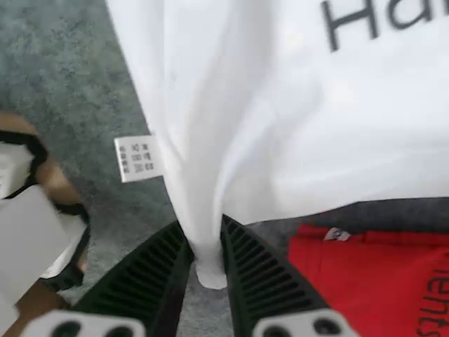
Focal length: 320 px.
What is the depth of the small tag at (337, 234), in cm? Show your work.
Real size ≈ 1.2 cm
Edges: (326, 234), (349, 234)
Size in pixels = 349 - 326 = 23 px
Depth = focal length · real size / size in pixels = 320 · 1.2 / 23 = 16.7 cm
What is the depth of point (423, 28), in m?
0.122
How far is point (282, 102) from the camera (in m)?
0.140
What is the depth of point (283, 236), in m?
0.190
